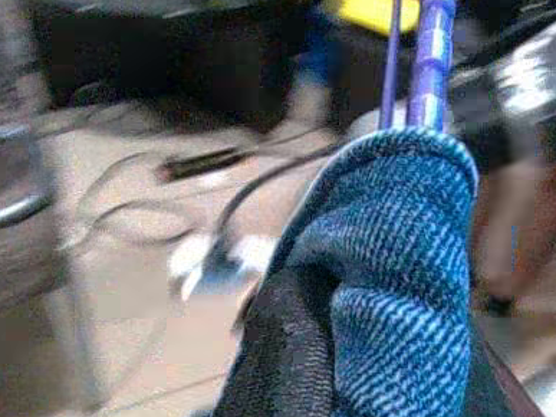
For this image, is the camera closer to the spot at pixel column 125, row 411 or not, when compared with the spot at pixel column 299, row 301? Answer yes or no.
No
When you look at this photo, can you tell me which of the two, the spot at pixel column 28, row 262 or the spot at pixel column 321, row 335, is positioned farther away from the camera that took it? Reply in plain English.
Between the spot at pixel column 28, row 262 and the spot at pixel column 321, row 335, the greater distance from the camera belongs to the spot at pixel column 28, row 262.
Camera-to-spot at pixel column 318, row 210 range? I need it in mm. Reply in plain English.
The depth of the spot at pixel column 318, row 210 is 78 mm.
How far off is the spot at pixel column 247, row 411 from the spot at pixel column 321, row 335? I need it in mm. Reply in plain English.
The distance separating the spot at pixel column 321, row 335 and the spot at pixel column 247, row 411 is roughly 12 mm.
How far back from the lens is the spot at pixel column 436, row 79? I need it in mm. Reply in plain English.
From the lens, the spot at pixel column 436, row 79 is about 80 mm away.
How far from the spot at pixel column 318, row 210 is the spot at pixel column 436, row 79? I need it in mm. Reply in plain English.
The estimated distance from the spot at pixel column 318, row 210 to the spot at pixel column 436, row 79 is 24 mm.
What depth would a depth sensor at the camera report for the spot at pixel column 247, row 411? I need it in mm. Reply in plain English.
Measured from the camera, the spot at pixel column 247, row 411 is 63 mm away.
